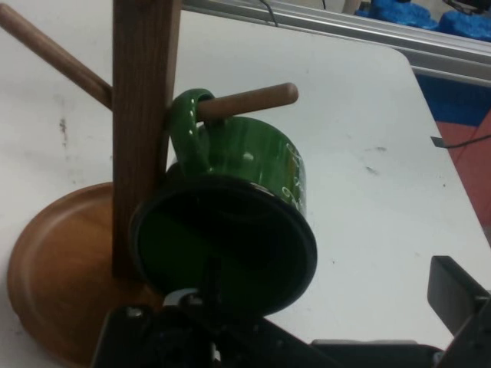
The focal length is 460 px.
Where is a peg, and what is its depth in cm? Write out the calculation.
Pixel: (245, 102)
Opposite edges: (197, 113), (298, 92)
Size in the image = sqrt((298 - 197)^2 + (113 - 92)^2) = 103 px
Real size ≈ 4.7 cm
Distance from the camera = focal length * real size / size in the image = 460 * 4.7 / 103 = 21.0 cm
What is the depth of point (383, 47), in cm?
64.3
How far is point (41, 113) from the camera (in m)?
0.420
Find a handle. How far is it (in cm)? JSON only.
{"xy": [187, 127], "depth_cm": 20.5}
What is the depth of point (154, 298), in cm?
29.4
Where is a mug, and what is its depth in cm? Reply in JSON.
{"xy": [223, 249], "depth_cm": 26.4}
